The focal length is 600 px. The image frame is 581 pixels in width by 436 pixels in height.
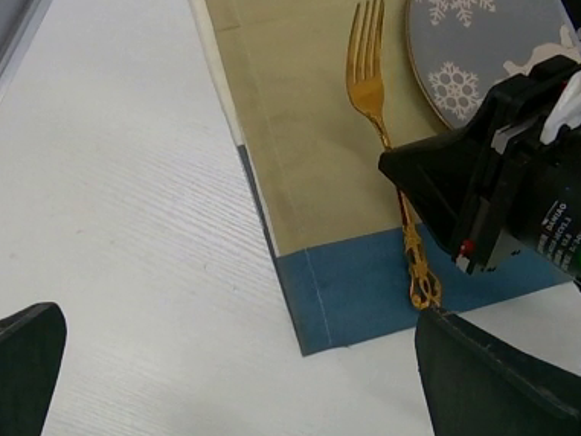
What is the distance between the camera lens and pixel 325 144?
0.417 meters

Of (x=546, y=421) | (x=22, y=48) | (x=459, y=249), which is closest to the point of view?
(x=546, y=421)

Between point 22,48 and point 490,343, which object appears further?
point 22,48

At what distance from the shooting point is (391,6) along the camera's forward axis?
17.24 inches

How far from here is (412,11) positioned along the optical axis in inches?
16.66

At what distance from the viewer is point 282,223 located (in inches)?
15.89

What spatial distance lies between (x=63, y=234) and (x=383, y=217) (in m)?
0.217

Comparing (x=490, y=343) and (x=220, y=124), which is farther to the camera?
(x=220, y=124)

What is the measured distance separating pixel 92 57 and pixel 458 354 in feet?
1.219

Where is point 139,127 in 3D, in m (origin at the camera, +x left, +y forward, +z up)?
(0.105, 0.411, 0.063)

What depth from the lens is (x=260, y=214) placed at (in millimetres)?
410

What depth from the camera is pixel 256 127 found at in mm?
414

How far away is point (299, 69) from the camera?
42.4cm

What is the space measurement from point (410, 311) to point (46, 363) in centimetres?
30.6

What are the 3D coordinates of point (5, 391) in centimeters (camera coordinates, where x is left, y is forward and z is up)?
(5.5, 11.1, -3.4)

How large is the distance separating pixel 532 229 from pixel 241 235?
0.640 ft

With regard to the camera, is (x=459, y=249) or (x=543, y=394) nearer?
(x=543, y=394)

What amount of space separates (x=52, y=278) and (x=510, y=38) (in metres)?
0.362

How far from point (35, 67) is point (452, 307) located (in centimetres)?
33.2

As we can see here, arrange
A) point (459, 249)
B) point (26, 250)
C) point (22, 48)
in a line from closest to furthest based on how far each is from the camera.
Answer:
point (459, 249) → point (26, 250) → point (22, 48)

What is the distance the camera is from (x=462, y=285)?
410mm

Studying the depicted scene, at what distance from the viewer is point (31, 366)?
124 millimetres

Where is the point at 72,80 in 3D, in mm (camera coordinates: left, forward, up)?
(152, 412, 96)
